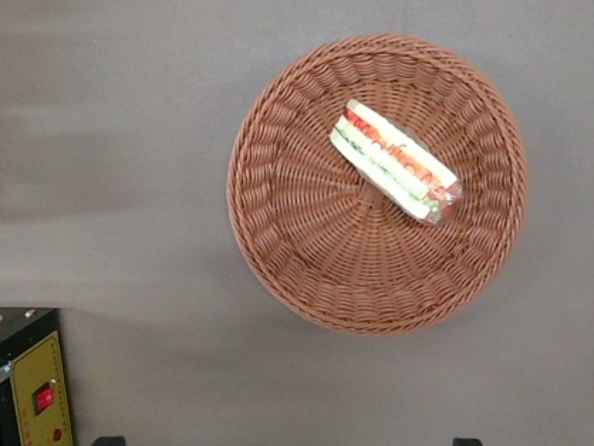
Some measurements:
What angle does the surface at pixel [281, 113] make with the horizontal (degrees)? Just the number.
59
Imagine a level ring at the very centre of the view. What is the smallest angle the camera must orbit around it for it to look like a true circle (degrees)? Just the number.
11
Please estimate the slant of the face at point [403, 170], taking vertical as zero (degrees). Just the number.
44
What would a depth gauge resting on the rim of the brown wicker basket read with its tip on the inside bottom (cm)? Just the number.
4.5
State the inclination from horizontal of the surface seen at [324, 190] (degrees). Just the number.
2
